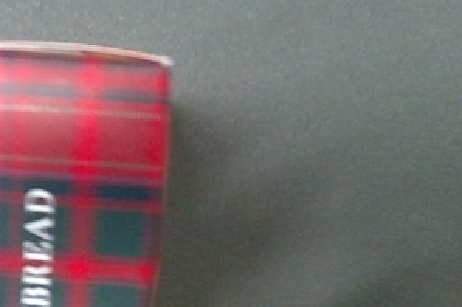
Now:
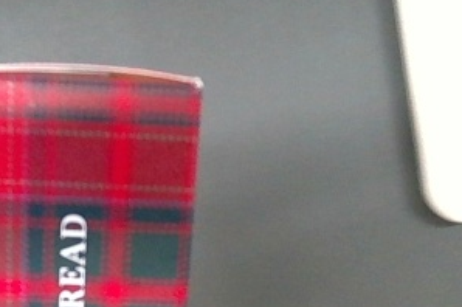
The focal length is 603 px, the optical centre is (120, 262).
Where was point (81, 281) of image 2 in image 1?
moved
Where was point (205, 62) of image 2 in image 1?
out of view
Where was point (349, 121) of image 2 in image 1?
out of view
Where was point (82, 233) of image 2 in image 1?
moved
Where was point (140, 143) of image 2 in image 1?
moved
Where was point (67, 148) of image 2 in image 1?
moved
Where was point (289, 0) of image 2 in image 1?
out of view
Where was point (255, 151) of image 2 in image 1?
out of view
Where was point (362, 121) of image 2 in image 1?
out of view
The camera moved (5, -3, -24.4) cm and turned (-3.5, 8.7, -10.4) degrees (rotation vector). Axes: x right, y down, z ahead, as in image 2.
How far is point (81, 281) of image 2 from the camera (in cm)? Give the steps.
In image 1: it moved, so can't triangulate
Depth by eye ~ 9.6 cm
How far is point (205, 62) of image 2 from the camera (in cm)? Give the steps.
In image 1: out of view, so can't triangulate
Depth by eye ~ 41.3 cm
